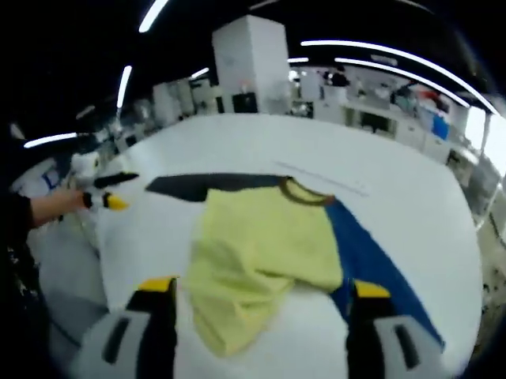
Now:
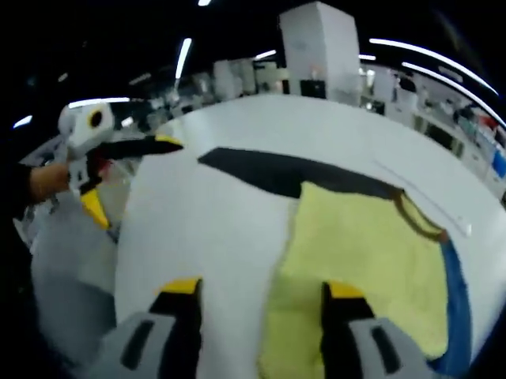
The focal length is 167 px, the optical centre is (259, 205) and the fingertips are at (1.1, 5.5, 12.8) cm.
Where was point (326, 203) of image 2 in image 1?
[222, 200]
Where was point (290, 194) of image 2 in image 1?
[202, 199]
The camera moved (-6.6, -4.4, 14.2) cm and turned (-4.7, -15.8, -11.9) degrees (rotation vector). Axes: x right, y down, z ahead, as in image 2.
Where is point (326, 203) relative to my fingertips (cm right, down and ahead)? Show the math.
Match in image 1: (222, 200)
Lens distortion: small
Without the rotation = (222, 200) rotated by (4.7, 15.8, 11.9) degrees = (271, 184)
Parallax in x = 271 - 326 = -55 px
Pixels from centre = 271 - 259 = 12 px
Depth = (focal length × move right - pixels from centre × move ahead) / parallax = (167 × (-6.6) - 12 × 14.2) / (-55) = (-1102.2 - 170.4) / (-55) = -1272.6 / (-55) = 23.1 cm
Right of the camera ≈ 9.8 cm
Down from the camera ≈ -0.3 cm
From the fingertips = (right, down, depth) - fingertips = (9.8, -0.3, 23.1) - (1.1, 5.5, 12.8) = (8.7, -5.8, 10.3) cm
If I closed now, would that point be between the fingertips? no
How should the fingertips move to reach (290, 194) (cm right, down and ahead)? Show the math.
Match in image 1: (202, 199)
Lens distortion: too large to triangulate
Depth by eye ≈ 26.4 cm
Right of the camera = (x - centre x) × depth / focal length = (290 - 259) × 26.4 / 167 = 4.9 cm
Down from the camera = (y - centre y) × depth / focal length = (194 - 205) × 26.4 / 167 = -1.7 cm
From the fingertips = (right, down, depth) - fingertips = (4.9, -1.7, 26.4) - (1.1, 5.5, 12.8) = (3.8, -7.2, 13.6) cm
If I closed now, would that point be between the fingertips? no
